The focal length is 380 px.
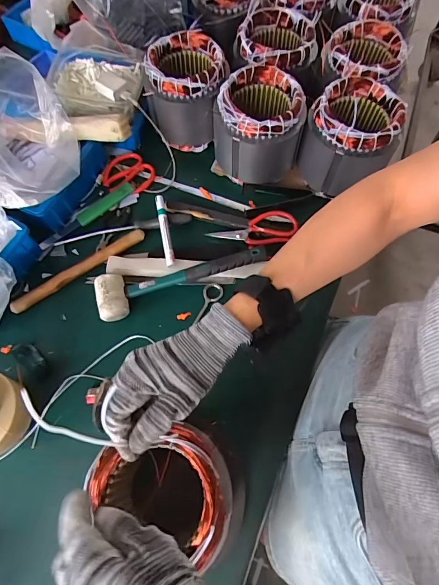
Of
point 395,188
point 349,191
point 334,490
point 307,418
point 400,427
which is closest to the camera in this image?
point 400,427

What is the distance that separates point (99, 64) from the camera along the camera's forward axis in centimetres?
67.7

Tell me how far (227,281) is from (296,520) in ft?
1.168

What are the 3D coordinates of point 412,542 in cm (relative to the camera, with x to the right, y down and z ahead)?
(13.3, 17.2, 27.2)

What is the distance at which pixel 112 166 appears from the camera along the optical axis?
736mm

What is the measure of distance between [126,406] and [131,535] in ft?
0.301

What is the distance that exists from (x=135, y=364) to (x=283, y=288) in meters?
0.147

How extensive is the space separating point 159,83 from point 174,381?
1.667 feet

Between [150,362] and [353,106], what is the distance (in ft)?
1.891

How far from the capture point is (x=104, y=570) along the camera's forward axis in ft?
0.759

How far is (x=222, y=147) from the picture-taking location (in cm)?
65.6

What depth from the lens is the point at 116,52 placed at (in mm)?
699

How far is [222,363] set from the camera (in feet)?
1.083

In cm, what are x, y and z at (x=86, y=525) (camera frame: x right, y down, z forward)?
(-8.9, 15.5, 26.3)

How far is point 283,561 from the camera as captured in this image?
0.553 m

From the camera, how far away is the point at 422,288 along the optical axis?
1463 millimetres

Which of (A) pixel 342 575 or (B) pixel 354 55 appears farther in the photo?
(B) pixel 354 55

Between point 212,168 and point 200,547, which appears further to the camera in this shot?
point 212,168

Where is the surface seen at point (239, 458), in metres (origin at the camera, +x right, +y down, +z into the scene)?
(0.027, 0.233, 0.548)

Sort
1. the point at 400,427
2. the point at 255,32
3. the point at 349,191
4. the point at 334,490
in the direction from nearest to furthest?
the point at 400,427, the point at 349,191, the point at 334,490, the point at 255,32

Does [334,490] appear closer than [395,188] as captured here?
No

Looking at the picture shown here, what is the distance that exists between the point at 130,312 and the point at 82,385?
132mm

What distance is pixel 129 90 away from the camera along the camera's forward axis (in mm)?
662
